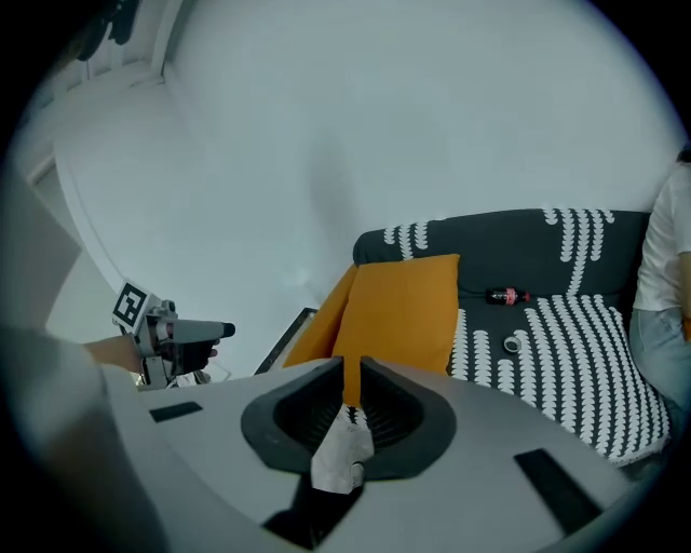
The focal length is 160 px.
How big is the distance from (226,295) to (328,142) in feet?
3.714

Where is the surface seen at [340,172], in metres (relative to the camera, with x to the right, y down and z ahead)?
(-0.030, -0.439, 0.614)

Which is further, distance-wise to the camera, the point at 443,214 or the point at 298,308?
the point at 298,308

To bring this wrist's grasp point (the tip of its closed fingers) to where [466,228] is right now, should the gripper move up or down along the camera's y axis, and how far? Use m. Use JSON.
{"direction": "up", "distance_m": 0.221}

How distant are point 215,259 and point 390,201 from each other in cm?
112.9

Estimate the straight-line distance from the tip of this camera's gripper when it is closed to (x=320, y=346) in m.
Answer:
0.501

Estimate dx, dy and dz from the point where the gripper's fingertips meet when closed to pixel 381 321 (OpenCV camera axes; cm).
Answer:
(10.6, 7.7, 35.8)

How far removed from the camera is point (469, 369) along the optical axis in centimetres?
36.4

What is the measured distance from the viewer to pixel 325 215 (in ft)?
2.620

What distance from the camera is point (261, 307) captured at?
122.6 cm

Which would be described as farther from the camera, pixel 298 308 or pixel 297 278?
pixel 298 308

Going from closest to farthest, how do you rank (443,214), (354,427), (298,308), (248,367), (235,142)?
(354,427)
(443,214)
(235,142)
(248,367)
(298,308)

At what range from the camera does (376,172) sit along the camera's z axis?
0.551 m

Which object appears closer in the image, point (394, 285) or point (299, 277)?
point (394, 285)

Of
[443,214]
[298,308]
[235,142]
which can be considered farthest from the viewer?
[298,308]

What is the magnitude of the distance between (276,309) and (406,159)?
4.544 ft

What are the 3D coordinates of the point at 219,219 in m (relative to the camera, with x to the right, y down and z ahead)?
(-0.882, -0.395, 0.918)

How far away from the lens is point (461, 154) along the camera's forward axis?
37.4cm

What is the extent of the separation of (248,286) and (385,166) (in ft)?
3.894

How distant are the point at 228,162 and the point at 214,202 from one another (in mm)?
293

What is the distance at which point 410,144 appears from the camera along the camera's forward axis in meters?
0.430

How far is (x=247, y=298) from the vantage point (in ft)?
3.707

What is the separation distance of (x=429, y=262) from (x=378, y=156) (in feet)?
1.386

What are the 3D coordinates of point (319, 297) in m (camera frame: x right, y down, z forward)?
(-0.238, 0.170, 1.325)

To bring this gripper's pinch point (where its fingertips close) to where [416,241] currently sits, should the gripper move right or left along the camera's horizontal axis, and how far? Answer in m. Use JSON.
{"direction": "right", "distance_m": 0.271}

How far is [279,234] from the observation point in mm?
1092

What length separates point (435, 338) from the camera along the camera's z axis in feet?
1.209
